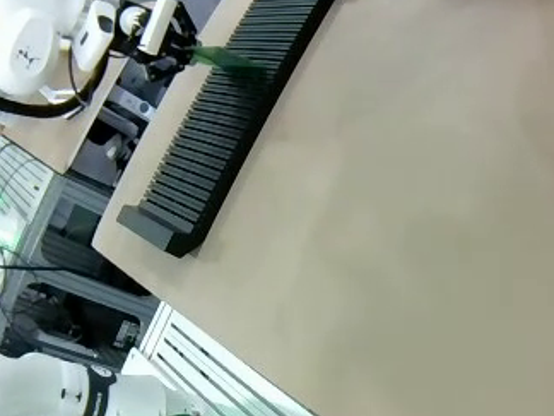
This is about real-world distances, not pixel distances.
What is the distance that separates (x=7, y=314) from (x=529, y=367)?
180.8 centimetres

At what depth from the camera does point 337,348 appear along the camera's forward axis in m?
0.600

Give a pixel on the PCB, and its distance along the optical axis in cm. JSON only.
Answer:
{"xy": [214, 57], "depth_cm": 89.9}

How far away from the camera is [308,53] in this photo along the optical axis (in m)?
0.852

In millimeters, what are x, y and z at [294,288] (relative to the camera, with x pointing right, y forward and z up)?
(19, 678, -89)

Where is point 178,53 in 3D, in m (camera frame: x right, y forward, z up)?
(-0.137, 0.821, 0.210)

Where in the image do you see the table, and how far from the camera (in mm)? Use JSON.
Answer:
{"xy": [513, 209], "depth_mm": 524}

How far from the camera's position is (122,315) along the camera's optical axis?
2.733m

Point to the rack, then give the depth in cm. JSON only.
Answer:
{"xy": [231, 98], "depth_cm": 90.3}

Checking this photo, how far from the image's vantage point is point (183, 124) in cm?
97.0

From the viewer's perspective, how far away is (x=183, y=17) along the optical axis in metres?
0.822

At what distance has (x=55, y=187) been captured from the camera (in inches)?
74.15

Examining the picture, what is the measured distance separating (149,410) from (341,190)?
1.708 ft

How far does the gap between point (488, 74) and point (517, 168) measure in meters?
0.126

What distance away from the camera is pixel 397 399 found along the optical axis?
20.75 inches

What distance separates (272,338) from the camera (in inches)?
26.37

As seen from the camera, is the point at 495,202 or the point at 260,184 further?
the point at 260,184

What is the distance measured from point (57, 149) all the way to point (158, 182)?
3.661 ft

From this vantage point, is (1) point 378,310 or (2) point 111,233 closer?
(1) point 378,310

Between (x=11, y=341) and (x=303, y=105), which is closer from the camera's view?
(x=303, y=105)
